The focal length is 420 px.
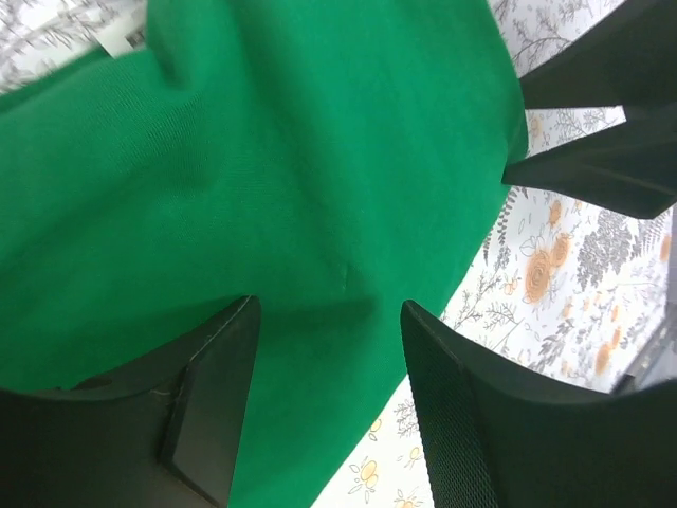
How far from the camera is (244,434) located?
163 mm

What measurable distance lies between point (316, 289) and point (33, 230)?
0.09m

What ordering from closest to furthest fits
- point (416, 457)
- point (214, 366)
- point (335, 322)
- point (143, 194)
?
point (214, 366) < point (143, 194) < point (335, 322) < point (416, 457)

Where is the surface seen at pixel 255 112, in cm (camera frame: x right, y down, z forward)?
(-2.5, -4.9, 13.9)

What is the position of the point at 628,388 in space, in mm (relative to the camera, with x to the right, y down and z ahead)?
(403, 177, 552)

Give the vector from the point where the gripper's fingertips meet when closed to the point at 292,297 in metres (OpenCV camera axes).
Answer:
(-0.013, -0.003, 0.011)

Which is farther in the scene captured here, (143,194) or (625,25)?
(625,25)

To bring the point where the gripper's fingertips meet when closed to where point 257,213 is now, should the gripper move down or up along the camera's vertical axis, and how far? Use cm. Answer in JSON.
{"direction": "up", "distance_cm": 3.4}

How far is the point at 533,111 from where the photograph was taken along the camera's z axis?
0.990 feet

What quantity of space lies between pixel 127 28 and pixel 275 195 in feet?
0.24

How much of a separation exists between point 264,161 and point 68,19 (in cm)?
7.4

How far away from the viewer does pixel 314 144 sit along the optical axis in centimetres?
14.6

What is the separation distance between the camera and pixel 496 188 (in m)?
0.22

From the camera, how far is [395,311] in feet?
0.60

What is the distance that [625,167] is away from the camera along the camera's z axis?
7.94 inches

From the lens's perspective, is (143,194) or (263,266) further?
(263,266)

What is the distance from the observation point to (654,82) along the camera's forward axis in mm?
224

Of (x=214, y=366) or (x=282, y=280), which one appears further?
(x=282, y=280)

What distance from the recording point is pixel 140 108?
0.11 metres

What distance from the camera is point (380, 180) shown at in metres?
0.17

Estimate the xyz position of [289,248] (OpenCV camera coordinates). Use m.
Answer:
(-0.015, -0.004, 0.155)

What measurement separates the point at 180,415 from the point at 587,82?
0.26m

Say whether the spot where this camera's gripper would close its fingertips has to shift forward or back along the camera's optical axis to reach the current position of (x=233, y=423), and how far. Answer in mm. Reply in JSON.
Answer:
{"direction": "back", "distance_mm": 34}

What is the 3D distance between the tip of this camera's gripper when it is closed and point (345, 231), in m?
0.03

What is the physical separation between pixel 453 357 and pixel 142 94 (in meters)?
0.11

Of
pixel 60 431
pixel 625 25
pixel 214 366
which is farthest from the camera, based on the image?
pixel 625 25

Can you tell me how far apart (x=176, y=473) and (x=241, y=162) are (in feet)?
0.32
